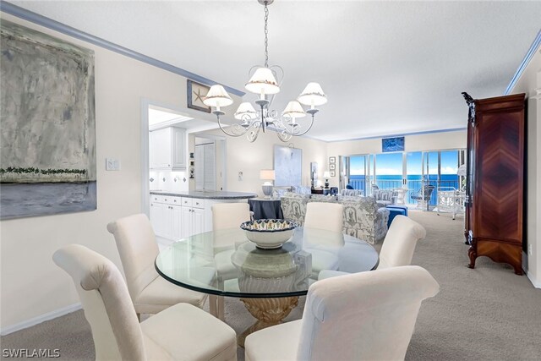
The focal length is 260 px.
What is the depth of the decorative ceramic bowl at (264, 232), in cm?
176.6
